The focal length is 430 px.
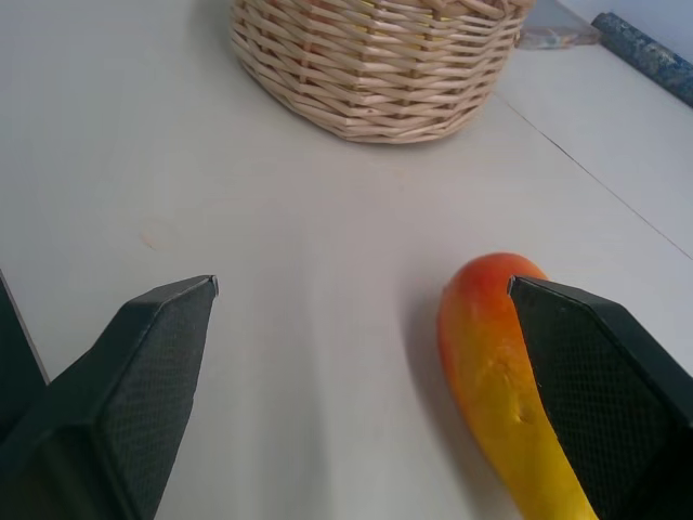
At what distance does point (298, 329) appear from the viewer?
196mm

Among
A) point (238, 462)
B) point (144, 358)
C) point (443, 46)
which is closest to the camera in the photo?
point (144, 358)

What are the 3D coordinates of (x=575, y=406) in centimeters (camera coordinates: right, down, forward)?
(4.2, 2.6, 7.5)

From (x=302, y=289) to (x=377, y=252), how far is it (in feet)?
0.167

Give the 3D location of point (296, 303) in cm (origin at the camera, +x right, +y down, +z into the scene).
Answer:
(-2.1, 2.1, 20.5)

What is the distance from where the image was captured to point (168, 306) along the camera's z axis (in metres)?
0.075

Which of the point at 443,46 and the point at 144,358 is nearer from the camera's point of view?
the point at 144,358

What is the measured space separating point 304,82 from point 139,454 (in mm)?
244

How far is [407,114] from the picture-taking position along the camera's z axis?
0.873ft

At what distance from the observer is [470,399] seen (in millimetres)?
165

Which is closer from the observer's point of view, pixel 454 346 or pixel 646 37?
pixel 454 346

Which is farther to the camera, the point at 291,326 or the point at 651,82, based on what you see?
the point at 651,82

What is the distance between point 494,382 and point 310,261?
10.8 centimetres

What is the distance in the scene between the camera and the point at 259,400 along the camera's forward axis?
0.567ft

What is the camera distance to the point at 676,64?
579 millimetres

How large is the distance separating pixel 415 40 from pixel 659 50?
1.867 ft

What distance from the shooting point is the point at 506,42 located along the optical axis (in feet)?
0.866

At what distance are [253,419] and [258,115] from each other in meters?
0.197

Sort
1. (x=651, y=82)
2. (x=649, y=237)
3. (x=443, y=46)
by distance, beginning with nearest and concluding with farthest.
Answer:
(x=443, y=46), (x=649, y=237), (x=651, y=82)

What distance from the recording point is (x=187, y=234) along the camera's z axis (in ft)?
0.696

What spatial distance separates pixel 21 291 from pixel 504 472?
0.199 metres

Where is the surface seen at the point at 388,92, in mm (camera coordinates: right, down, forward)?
(28, -98, 250)

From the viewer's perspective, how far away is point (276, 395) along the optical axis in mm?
175
